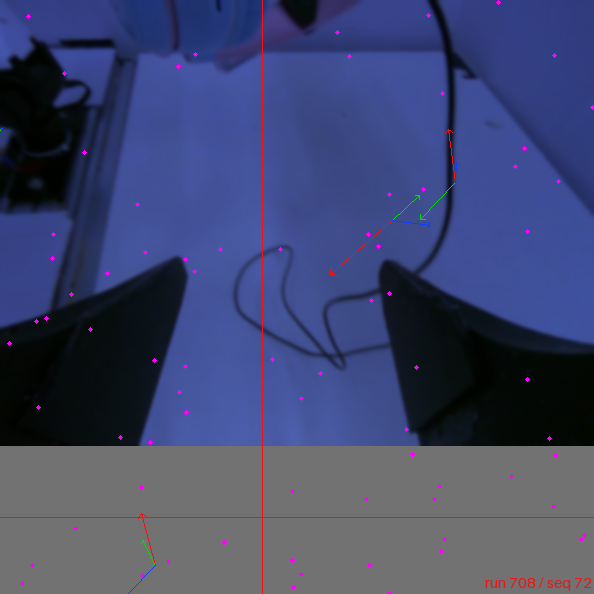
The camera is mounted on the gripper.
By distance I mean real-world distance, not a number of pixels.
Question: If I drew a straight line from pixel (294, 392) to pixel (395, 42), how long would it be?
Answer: 78.0cm

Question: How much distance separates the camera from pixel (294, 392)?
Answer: 36.2cm

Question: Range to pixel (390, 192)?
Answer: 54.3cm

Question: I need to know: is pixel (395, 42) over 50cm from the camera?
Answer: yes

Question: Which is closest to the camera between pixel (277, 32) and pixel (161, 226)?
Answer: pixel (277, 32)

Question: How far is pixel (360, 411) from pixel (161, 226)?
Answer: 32.5cm

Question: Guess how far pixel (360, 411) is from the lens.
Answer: 35.6cm

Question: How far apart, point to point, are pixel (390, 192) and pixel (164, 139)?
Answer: 36.2cm

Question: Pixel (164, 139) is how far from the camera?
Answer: 57.6cm

